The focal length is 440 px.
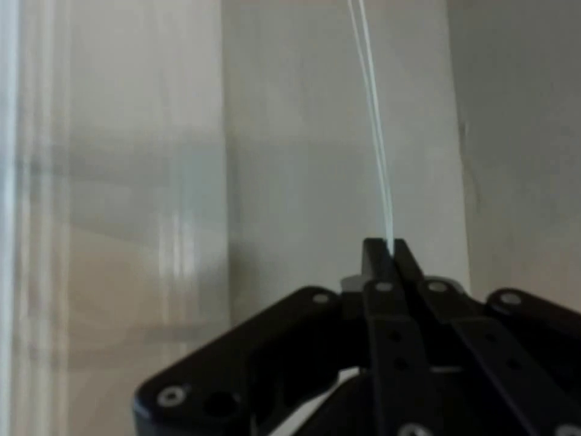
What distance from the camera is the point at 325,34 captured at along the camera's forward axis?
38.5cm

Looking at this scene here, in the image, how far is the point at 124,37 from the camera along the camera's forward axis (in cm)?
22.2

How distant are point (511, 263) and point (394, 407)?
0.428 meters

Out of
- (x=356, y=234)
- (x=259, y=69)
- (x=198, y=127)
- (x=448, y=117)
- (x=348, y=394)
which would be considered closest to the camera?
(x=348, y=394)

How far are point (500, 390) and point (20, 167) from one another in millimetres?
205

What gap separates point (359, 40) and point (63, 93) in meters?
0.285

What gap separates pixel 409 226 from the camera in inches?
17.07

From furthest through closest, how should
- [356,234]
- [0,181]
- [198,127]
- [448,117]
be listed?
1. [448,117]
2. [356,234]
3. [198,127]
4. [0,181]

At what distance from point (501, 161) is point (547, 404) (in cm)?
42.5

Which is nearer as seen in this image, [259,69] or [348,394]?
[348,394]

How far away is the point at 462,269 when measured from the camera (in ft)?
1.546

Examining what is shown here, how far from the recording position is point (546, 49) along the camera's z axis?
42.2 cm

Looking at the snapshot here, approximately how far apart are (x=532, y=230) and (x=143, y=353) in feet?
1.244

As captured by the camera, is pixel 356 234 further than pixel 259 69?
Yes

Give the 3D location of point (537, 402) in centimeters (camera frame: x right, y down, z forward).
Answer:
(4.2, 3.1, 7.5)

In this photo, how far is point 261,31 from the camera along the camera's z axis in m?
0.347

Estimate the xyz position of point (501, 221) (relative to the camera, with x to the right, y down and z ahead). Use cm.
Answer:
(21.8, 0.3, 45.3)

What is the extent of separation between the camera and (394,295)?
4.79 inches

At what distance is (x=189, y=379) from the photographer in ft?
0.294

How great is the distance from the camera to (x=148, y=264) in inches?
9.18

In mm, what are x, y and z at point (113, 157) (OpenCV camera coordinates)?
(-86, -30, 218)

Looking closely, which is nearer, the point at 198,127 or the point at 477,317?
the point at 477,317

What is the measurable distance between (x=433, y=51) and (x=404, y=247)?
0.386m
